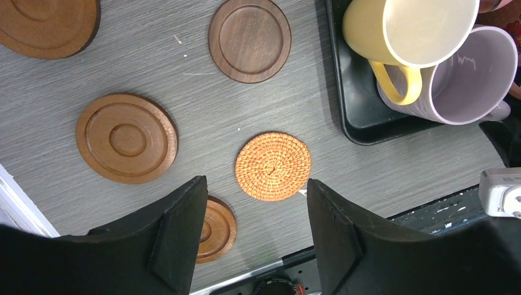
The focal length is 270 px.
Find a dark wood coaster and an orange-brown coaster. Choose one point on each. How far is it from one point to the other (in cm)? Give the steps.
Dark wood coaster: at (250, 33), depth ≈ 28.2 cm
Orange-brown coaster: at (125, 129), depth ≈ 30.1 cm
Offset in the image plane ≈ 17.5 cm
Depth offset = 30.1 - 28.2 = 1.9 cm
Distance = √(offset in the image plane² + depth offset²) = √(17.5² + 1.9²) = 17.6 cm
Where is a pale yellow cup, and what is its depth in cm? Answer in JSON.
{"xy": [406, 33], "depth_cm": 23.1}
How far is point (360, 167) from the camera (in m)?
0.370
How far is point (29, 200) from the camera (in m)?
0.323
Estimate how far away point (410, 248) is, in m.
0.046
